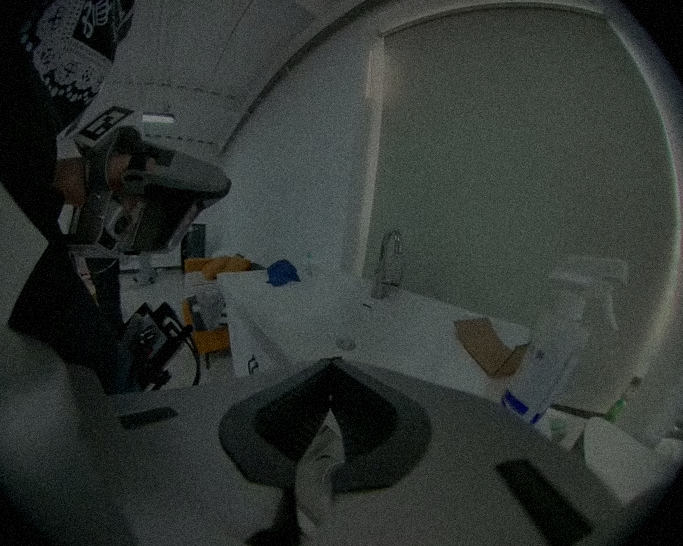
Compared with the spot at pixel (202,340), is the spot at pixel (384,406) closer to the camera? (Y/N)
Y.
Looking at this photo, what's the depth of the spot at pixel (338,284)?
31.2 inches.
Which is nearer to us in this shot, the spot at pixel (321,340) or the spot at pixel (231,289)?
The spot at pixel (321,340).
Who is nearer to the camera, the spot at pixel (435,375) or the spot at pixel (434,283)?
The spot at pixel (435,375).
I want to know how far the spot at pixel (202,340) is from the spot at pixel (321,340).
42.3 inches.
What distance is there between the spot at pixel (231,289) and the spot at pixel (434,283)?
32.3 inches.
